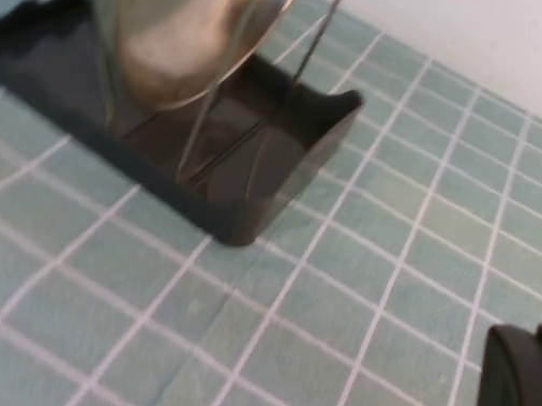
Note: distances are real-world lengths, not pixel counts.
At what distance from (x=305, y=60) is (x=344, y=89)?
0.037 meters

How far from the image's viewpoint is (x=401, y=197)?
0.429 meters

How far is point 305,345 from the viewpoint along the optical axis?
0.320 metres

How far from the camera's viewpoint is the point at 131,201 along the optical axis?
34.6cm

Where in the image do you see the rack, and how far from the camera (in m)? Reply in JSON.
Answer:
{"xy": [242, 200], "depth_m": 0.321}

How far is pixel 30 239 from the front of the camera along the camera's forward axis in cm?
30.9

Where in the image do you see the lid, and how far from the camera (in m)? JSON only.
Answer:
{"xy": [179, 2], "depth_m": 0.300}

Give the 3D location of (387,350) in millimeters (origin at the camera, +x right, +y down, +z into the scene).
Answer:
(60, 76, 335)

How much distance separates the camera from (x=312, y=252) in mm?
366

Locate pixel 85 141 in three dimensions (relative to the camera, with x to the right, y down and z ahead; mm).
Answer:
(-103, -34, 360)

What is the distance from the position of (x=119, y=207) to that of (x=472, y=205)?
0.246 meters

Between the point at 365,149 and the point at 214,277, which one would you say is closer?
the point at 214,277

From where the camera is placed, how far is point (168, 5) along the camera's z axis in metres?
0.301

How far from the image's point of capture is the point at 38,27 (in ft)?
1.371

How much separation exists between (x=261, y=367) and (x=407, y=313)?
0.321 ft

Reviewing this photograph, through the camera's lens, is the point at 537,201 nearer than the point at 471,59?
Yes

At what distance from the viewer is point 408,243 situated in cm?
39.9

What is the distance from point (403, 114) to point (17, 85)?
281 mm

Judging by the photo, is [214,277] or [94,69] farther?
[94,69]
